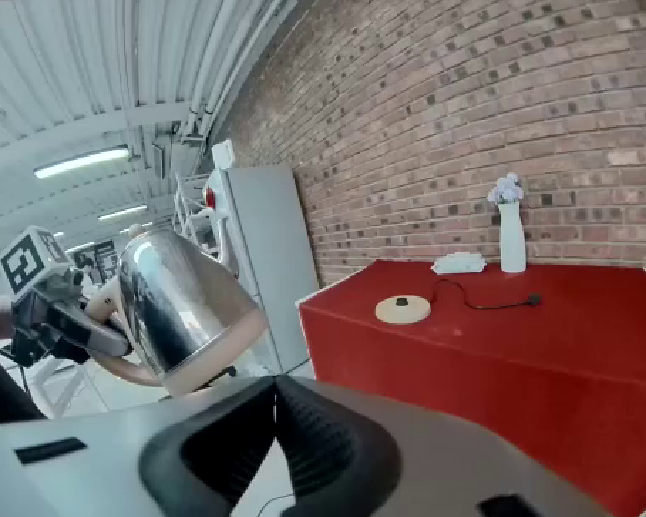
**Question:** So which is further, the shiny kettle at [172, 305] or pixel [244, 111]?
**Answer:** Pixel [244, 111].

**Question:** Checking: how far is pixel [325, 278] from my camera right now?
**Answer:** 1.68 metres.

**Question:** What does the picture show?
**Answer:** A shiny metal kettle is held up at the left by a hand-held device, near a red-covered table with a round base, a corded plug, a white packet and a white vase of flowers, in front of a brick wall.

**Question:** How far is pixel [108, 130] to pixel [401, 207]?
**Answer:** 3.01 metres.

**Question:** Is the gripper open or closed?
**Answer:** Closed, with its fingertips together.

